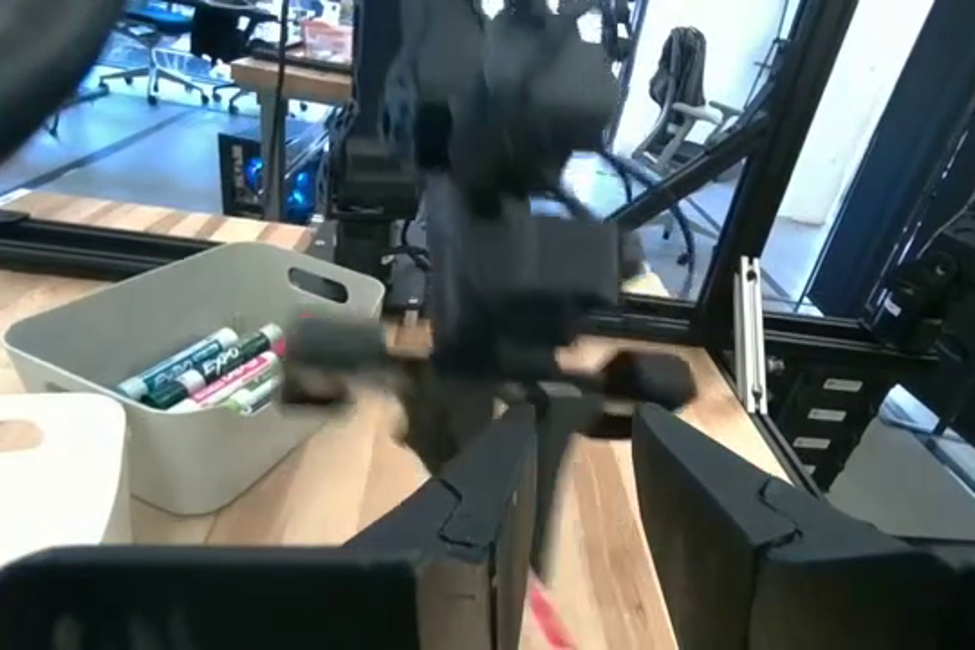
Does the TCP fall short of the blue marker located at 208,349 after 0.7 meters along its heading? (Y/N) N
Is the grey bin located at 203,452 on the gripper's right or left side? The grey bin located at 203,452? left.
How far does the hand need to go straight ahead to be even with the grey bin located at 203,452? Approx. 0.173 meters.
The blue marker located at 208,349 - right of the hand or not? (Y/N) N
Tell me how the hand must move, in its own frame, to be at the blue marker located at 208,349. Move the gripper 0.258 meters left, 0.108 meters down and 0.311 meters forward.
